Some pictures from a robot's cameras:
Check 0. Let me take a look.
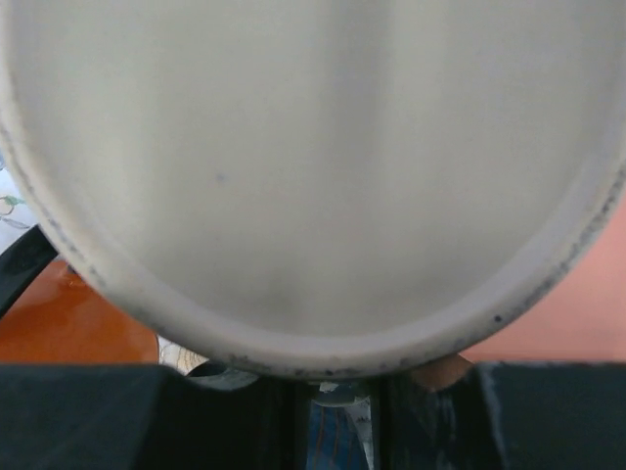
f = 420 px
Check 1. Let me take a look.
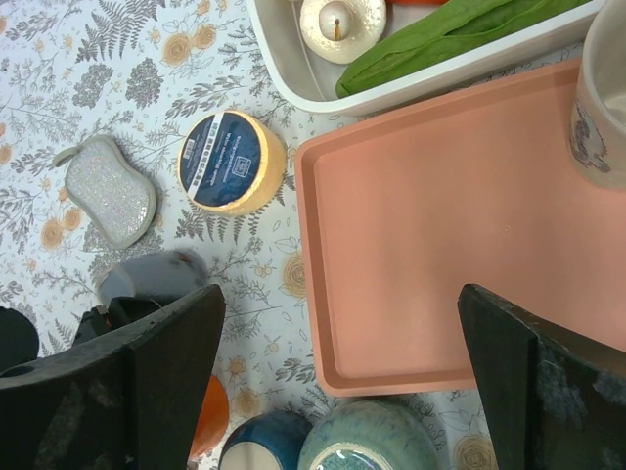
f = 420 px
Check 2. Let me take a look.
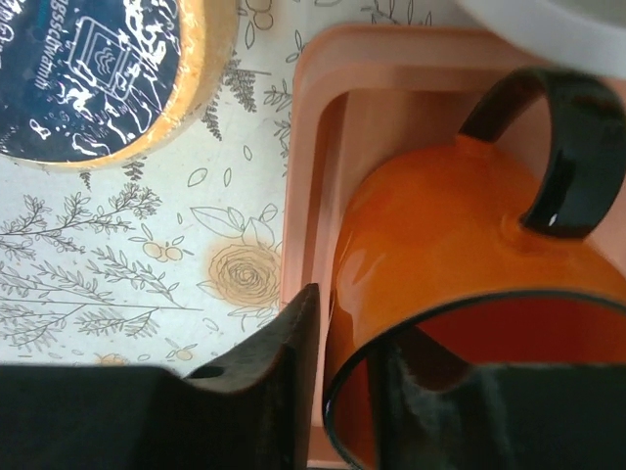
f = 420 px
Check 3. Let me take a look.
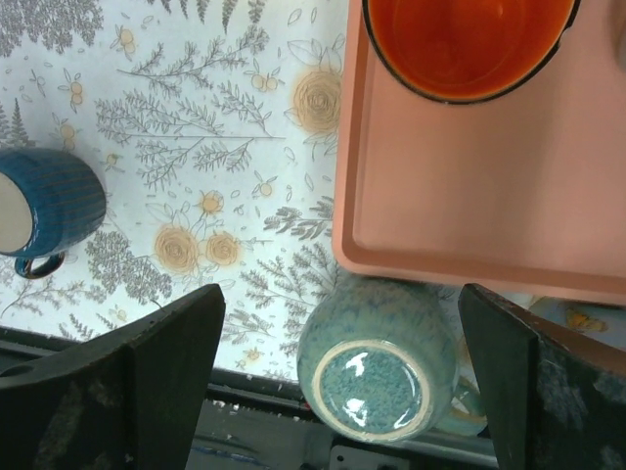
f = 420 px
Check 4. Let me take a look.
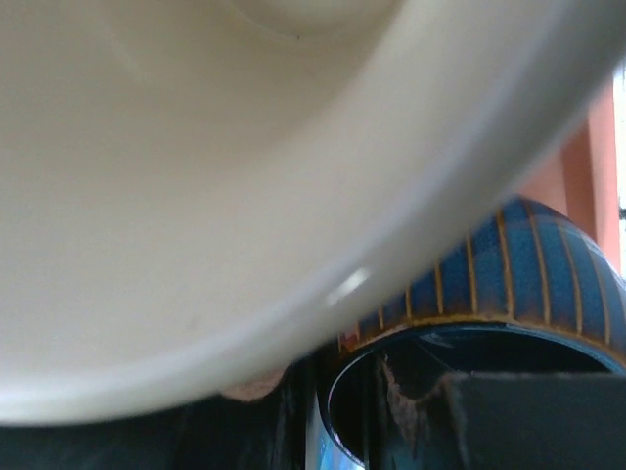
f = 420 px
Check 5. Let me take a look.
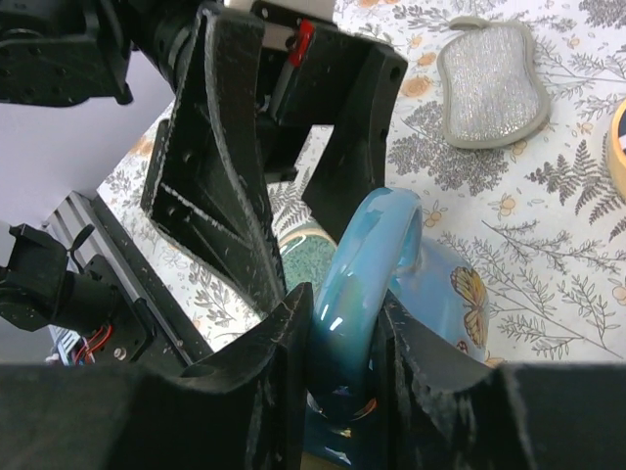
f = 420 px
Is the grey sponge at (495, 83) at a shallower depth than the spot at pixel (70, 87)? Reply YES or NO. NO
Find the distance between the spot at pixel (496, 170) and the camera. That's 36 cm.
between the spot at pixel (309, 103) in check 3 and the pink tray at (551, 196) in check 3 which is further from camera I think the spot at pixel (309, 103) in check 3.
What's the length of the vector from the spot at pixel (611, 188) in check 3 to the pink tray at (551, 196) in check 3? Roughly 4 cm.
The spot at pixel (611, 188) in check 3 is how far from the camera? About 25 cm from the camera.
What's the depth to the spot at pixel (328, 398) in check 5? Approximately 11 cm.
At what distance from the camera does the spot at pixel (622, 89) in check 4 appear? Somewhere near 16 cm.
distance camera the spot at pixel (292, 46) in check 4 It's 15 cm away.
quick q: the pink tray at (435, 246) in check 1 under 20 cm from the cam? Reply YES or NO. NO
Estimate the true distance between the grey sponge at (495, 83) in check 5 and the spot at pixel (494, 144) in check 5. Looks like 7 cm.
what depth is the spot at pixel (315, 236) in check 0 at Depth: 8 cm.
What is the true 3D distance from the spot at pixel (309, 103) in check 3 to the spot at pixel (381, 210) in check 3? It comes to 9 cm.
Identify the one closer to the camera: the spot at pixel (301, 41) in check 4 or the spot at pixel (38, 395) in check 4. The spot at pixel (38, 395) in check 4 sits closer.
